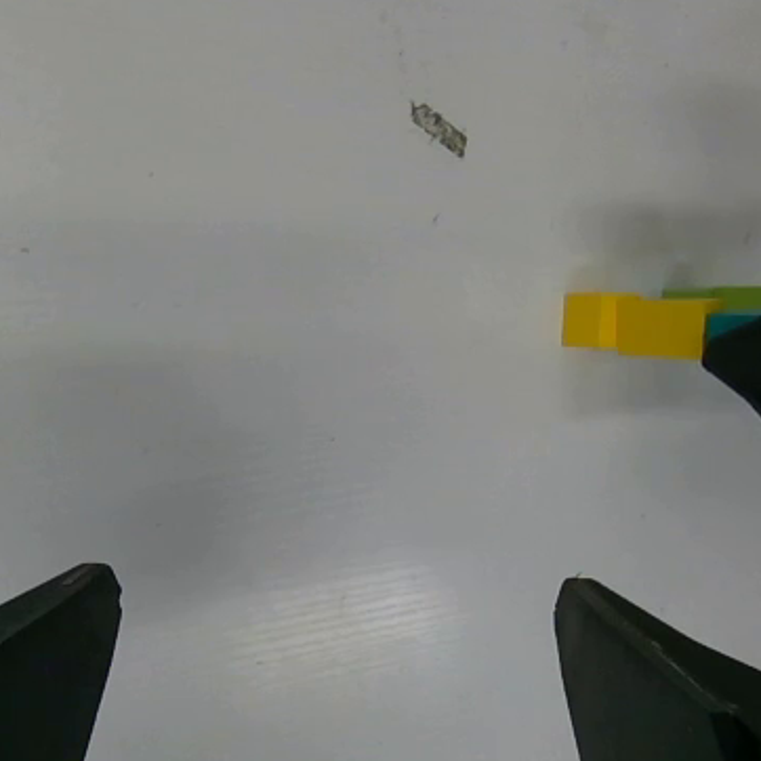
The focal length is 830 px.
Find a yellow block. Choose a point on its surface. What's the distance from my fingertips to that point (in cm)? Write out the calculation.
Where the fingertips would meet: at (332, 590), depth ≈ 14.9 cm
Yellow block: at (629, 322), depth ≈ 37.5 cm
Forward = object depth − fingertip depth = 37.5 − 14.9 = 22.6 cm
Right of the fingertips ≈ 12.6 cm
Down from the fingertips ≈ -9.6 cm
Distance = √(forward² + right² + down²) = √(22.6² + 12.6² + (-9.6)²) = 27.6 cm
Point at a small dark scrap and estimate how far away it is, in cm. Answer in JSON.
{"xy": [429, 120], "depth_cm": 34.3}
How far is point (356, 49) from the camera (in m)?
0.32
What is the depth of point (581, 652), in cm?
13.2
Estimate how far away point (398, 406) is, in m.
0.36
